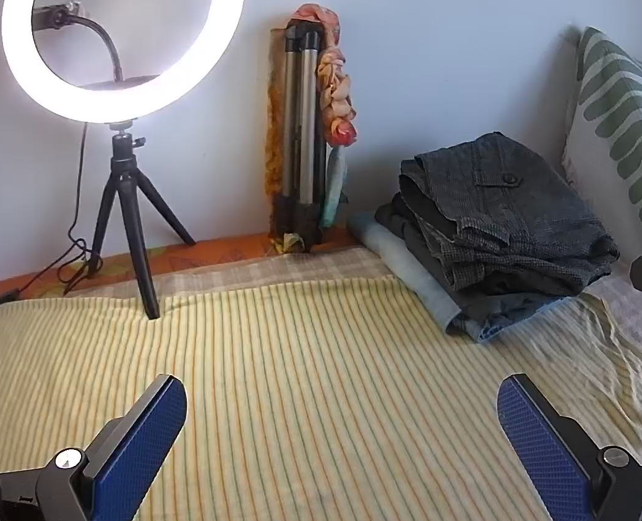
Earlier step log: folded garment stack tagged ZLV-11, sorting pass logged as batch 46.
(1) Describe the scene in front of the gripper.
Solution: A pale yellow striped sheet covers the surface in front of two gripper fingers with blue pads. A lit ring light on a black tripod stands at the left, and a folded tripod-like stand with a twisted peach cloth leans against the wall near the middle. A stack of folded dark and blue denim clothes sits at the right, near a white pillow with a green leaf pattern.
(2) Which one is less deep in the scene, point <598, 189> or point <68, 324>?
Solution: point <68, 324>
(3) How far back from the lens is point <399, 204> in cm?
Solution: approximately 50.9 cm
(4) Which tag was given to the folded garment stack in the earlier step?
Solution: ZLV-11
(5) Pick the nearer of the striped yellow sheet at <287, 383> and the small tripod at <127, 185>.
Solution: the striped yellow sheet
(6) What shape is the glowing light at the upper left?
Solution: Ring
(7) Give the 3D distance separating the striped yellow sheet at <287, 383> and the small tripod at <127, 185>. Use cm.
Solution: approximately 27.5 cm
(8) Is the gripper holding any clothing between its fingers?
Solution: No, it's empty.
